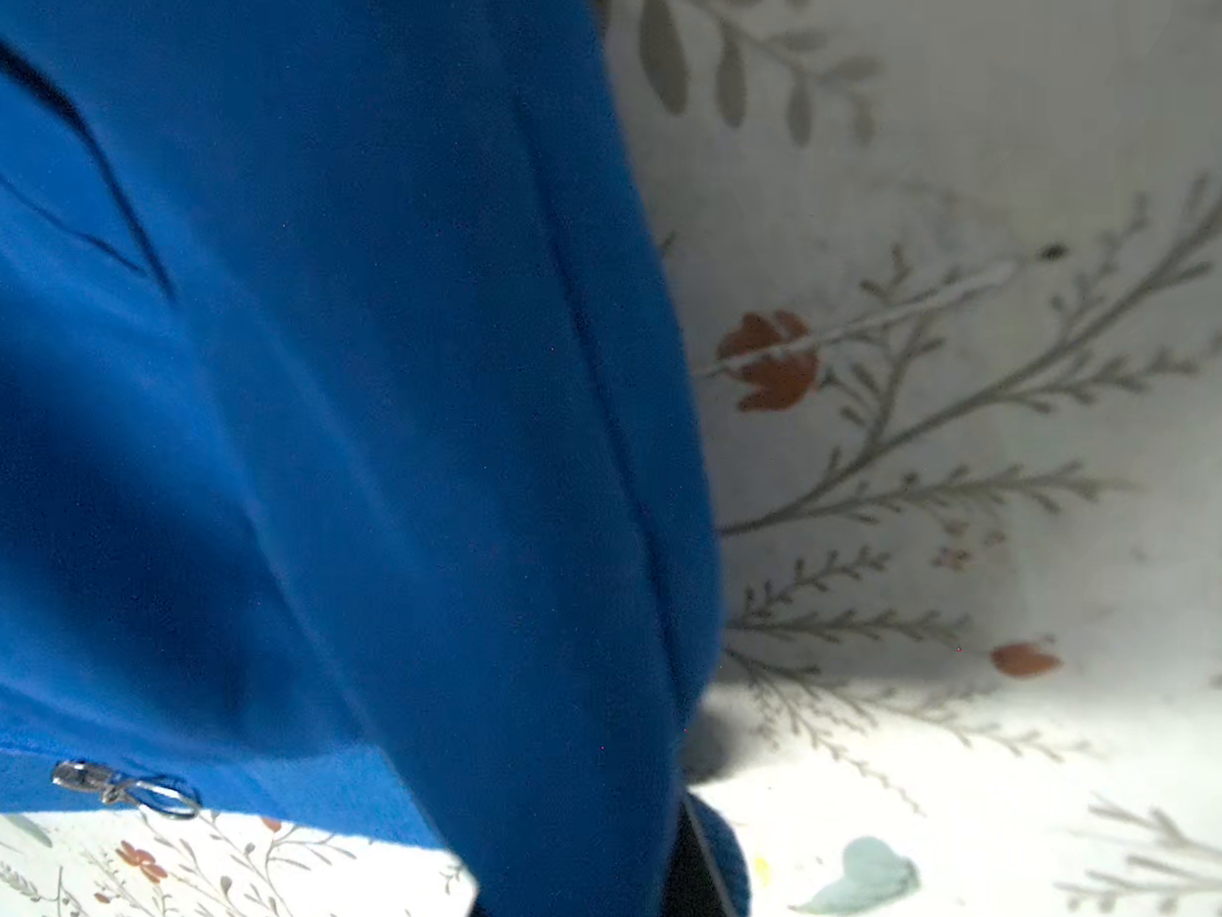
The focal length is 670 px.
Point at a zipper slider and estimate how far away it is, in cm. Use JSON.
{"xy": [168, 797], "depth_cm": 16.9}
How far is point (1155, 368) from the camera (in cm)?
6.8
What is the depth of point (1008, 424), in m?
0.074
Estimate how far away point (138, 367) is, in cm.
8.1
